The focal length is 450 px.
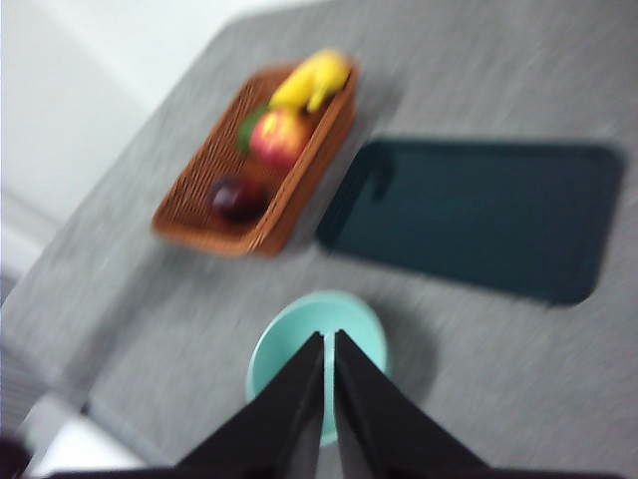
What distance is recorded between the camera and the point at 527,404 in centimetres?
31.6

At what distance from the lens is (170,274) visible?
581mm

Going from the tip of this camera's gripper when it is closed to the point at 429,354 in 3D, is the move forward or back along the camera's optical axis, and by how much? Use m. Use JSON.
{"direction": "forward", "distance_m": 0.245}

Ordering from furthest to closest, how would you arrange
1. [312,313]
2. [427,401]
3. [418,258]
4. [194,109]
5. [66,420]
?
[194,109]
[66,420]
[418,258]
[312,313]
[427,401]

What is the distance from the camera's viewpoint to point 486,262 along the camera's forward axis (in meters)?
0.384

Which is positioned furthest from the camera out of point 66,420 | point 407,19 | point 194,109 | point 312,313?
point 194,109

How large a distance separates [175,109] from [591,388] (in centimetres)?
79.2

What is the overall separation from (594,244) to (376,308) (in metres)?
0.184

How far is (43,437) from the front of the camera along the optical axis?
52.3 centimetres

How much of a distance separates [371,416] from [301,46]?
0.763 meters

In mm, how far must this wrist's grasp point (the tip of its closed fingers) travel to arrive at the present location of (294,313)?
272

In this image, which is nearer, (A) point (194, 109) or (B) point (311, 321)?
(B) point (311, 321)

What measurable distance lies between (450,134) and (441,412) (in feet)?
0.950

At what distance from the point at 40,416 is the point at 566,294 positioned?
1.941ft

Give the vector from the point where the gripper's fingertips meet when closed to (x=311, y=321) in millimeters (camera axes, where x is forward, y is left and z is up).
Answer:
(274, 15, -44)

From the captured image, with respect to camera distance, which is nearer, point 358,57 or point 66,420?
point 66,420

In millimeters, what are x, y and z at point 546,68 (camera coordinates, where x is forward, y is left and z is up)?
(476, -232, 179)

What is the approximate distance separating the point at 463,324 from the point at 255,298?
0.225 metres

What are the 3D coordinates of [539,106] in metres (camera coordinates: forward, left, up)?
(0.453, -0.213, 0.132)

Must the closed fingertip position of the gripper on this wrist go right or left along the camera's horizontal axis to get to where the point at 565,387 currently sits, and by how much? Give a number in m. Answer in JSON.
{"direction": "right", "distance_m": 0.164}

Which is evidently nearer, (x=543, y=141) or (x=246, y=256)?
(x=543, y=141)

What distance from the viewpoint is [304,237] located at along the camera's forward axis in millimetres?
508

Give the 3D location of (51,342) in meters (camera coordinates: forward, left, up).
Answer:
(0.619, 0.378, -0.144)

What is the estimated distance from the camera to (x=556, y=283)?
0.348 m

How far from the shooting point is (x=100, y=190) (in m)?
0.809

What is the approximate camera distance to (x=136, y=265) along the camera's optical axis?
628mm

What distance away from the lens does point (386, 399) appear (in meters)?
0.085
